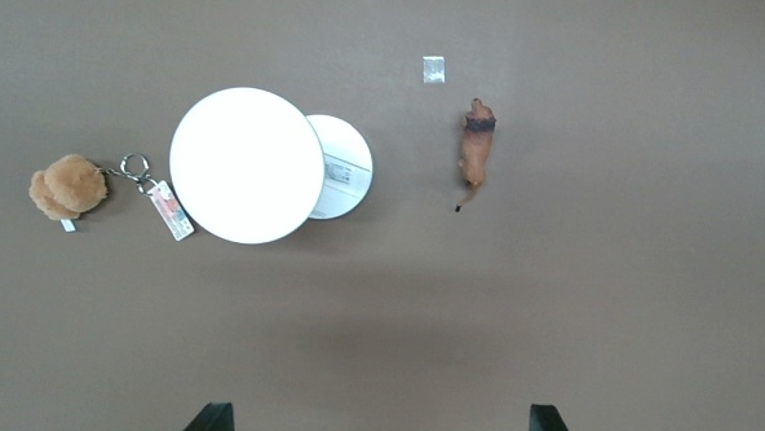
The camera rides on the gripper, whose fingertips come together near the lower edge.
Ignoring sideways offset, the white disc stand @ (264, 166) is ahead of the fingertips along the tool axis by 222mm.
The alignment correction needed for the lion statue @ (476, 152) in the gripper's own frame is 76mm right and 110mm up.
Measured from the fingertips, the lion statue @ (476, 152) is 416mm away.
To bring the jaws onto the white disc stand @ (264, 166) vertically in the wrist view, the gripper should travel 89mm up.
